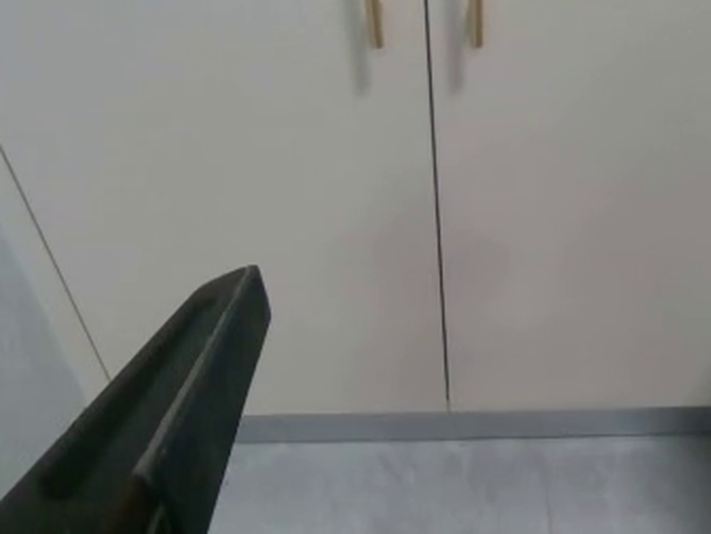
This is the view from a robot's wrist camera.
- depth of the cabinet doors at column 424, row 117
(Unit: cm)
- It's 63.4cm away.
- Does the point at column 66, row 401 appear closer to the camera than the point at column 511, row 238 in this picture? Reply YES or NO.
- NO
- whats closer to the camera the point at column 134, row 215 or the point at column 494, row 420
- It's the point at column 134, row 215.
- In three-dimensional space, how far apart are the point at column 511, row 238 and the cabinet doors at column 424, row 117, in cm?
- Best guess: 15.6cm.
